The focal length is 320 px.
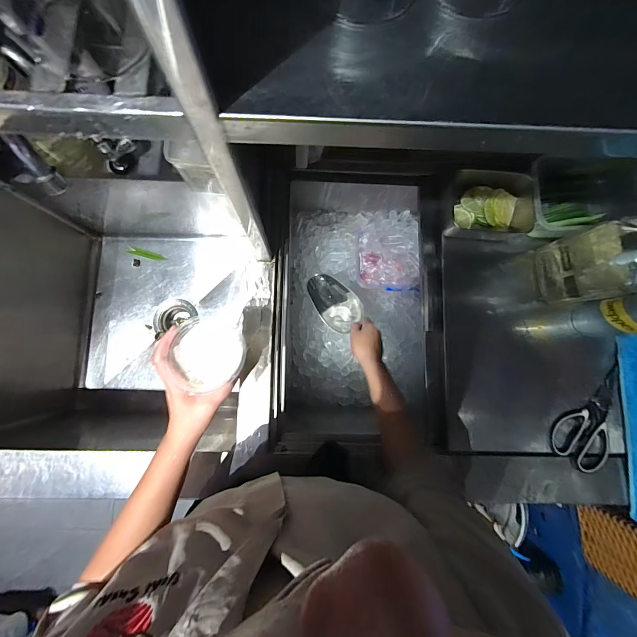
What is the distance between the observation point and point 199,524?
0.945ft

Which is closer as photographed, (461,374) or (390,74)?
(390,74)

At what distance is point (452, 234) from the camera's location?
557 mm

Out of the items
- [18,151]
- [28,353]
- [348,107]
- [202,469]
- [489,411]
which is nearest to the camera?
[348,107]

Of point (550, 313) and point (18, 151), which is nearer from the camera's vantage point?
point (18, 151)

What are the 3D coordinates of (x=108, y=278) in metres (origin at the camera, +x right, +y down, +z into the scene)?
(-0.554, -0.110, 0.822)

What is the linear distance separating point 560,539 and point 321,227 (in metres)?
0.89

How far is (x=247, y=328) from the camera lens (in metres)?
0.53

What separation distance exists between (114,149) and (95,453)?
490mm

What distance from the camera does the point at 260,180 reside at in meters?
0.50

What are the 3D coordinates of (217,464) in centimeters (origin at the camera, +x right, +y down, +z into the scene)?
(-15.9, 22.7, 51.3)

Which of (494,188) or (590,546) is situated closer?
(494,188)

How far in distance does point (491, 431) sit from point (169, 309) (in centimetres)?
77.1

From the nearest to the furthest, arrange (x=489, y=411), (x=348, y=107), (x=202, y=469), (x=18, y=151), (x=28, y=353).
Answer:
(x=348, y=107), (x=18, y=151), (x=202, y=469), (x=489, y=411), (x=28, y=353)

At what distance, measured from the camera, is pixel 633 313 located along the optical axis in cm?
46.6

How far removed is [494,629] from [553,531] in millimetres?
766

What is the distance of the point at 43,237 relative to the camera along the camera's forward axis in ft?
2.14

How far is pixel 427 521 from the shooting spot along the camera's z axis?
11.54 inches

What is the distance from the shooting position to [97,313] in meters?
0.82

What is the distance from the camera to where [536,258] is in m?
0.56

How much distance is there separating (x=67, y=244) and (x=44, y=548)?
1.44 m

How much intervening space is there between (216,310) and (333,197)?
1.401 feet

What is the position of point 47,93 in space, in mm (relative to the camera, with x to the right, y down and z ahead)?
(-166, -139, 183)
